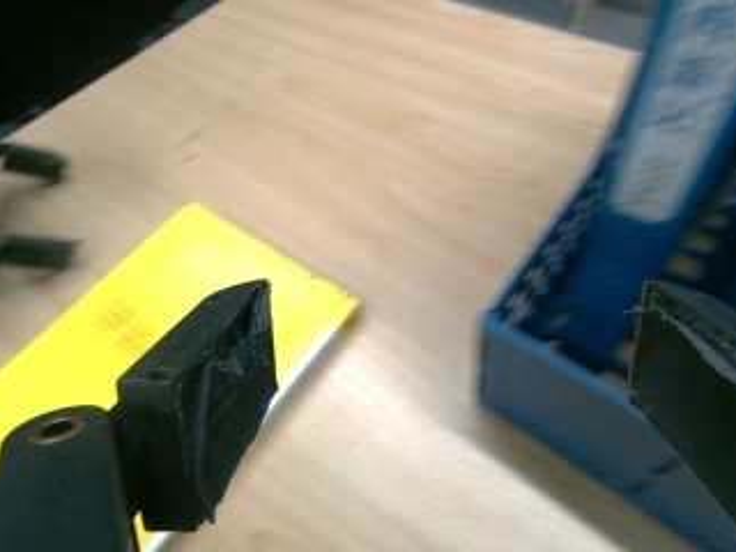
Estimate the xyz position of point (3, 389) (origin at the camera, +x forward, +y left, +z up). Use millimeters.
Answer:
(291, 199, -63)

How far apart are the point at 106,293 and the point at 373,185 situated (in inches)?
7.38

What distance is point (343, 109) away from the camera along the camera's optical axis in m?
0.423

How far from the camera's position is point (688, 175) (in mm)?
144

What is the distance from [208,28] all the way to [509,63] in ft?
1.024

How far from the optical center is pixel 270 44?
494 mm

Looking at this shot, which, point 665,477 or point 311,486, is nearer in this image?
point 665,477

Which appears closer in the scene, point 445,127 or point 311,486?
point 311,486

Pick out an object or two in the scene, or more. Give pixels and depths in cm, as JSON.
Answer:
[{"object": "rack", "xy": [569, 392], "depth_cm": 18.7}, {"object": "book", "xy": [120, 323], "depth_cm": 30.5}]

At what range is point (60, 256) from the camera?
0.345 metres

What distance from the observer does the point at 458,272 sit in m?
0.314

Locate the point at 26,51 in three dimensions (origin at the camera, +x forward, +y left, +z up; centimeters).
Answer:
(132.1, 85.1, 56.3)

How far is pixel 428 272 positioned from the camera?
0.318m

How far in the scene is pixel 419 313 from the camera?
0.991ft

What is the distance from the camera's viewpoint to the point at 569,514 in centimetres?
22.8

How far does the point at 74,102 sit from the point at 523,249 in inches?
16.86

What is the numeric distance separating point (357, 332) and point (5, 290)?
0.250 metres

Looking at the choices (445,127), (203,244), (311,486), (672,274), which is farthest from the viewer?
(445,127)
